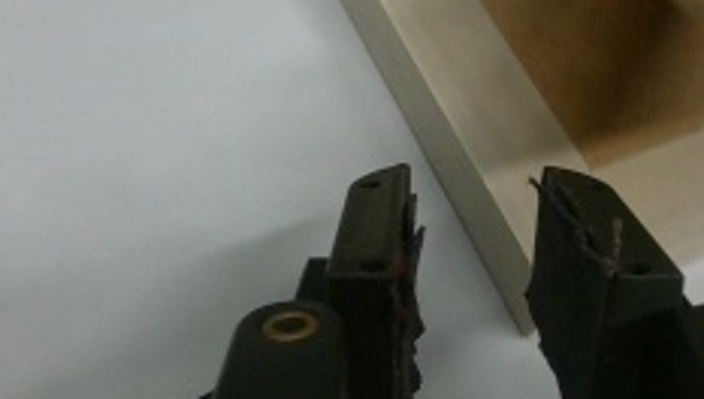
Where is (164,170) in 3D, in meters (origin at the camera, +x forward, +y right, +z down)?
(0.147, -0.040, -0.006)

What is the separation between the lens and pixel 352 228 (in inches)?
3.36

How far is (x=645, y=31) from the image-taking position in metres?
0.162

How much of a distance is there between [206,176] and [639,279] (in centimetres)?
9.9

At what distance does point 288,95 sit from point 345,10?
1.20 inches

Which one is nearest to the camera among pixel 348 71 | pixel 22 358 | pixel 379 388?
pixel 379 388

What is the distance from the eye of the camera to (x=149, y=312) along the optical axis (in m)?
0.131

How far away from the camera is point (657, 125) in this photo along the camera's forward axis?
0.486 feet

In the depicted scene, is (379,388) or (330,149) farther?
(330,149)

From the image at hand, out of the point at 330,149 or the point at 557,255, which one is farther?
the point at 330,149

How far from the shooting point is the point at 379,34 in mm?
158

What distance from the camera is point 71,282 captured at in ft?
0.436

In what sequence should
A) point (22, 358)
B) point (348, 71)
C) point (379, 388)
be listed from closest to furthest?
point (379, 388) → point (22, 358) → point (348, 71)

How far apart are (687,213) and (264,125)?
95 millimetres

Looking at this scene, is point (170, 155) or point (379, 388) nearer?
point (379, 388)

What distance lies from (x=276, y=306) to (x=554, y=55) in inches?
4.35

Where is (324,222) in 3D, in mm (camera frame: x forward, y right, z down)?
(142, -5, 5)

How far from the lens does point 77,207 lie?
5.56 inches

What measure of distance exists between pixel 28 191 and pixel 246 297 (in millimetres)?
51

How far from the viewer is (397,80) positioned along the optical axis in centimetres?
15.3

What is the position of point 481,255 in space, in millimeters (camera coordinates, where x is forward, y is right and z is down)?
(131, 26, 11)

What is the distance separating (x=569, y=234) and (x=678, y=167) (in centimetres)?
7.3

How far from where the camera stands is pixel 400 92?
154 millimetres
